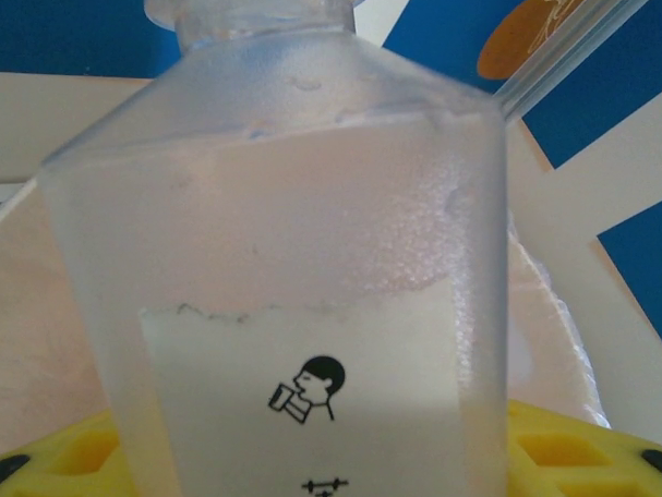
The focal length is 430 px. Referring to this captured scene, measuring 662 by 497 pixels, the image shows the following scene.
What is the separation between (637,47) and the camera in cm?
51.6

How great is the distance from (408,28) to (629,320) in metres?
0.469

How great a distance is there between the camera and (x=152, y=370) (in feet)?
0.188

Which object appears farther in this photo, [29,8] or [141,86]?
[141,86]

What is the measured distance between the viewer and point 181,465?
0.056 m

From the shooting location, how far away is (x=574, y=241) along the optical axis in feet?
2.018

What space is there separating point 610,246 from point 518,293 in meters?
0.436

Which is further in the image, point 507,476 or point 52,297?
point 52,297

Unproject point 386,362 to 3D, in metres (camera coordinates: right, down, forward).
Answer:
(0.007, 0.015, 0.057)

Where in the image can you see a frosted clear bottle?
(273,261)

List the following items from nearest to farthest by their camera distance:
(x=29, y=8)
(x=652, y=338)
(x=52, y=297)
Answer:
(x=52, y=297), (x=29, y=8), (x=652, y=338)

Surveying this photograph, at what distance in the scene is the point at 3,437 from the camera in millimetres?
155

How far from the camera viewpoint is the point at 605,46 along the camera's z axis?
54.4 cm

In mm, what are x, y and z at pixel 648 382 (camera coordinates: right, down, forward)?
(414, 174, 557)

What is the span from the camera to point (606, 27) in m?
0.533

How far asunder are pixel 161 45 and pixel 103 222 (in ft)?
1.240

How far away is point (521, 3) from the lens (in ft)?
1.609

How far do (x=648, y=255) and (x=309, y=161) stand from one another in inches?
24.77
